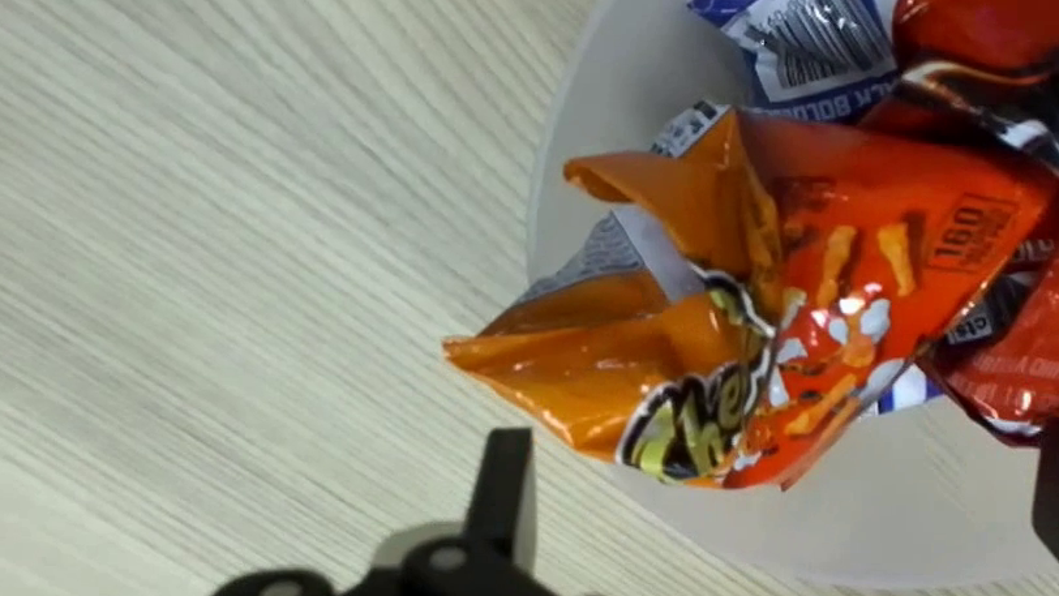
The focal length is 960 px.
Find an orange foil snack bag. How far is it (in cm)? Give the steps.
Pixel: (793, 249)
Edges: (615, 461), (849, 128)
Size in the image = √((849 − 615)² + (461 − 128)²) = 407 px
True size ≈ 8.1 cm
Distance = focal length × true size / size in the image = 960 × 8.1 / 407 = 19.1 cm
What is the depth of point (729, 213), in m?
0.18
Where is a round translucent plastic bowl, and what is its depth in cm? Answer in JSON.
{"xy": [904, 517], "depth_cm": 32.6}
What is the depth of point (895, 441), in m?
0.33
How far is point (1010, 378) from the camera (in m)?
0.20
